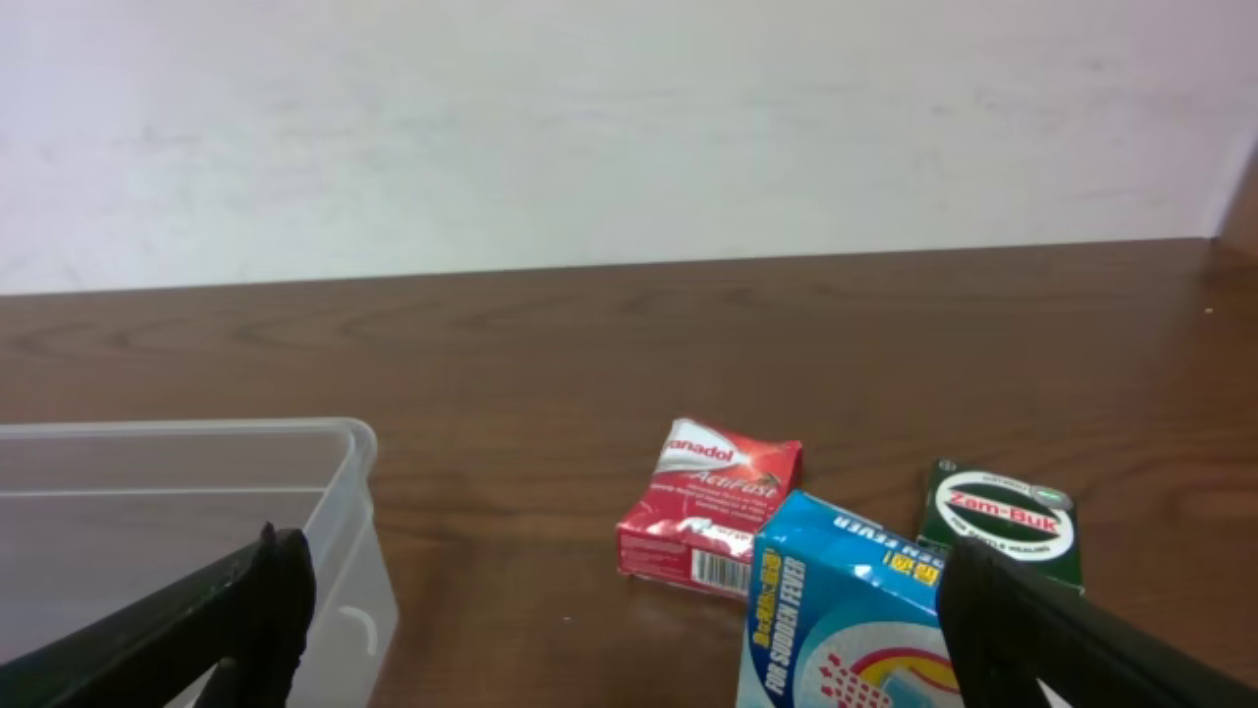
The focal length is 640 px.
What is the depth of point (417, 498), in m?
0.354
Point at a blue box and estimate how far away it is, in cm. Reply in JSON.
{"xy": [848, 610], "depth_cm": 17.6}
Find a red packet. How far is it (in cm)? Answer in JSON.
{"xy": [710, 506], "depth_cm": 28.5}
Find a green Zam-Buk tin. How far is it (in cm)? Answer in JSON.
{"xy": [1007, 520], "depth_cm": 28.2}
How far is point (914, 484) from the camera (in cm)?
34.2
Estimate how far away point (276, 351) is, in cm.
50.9
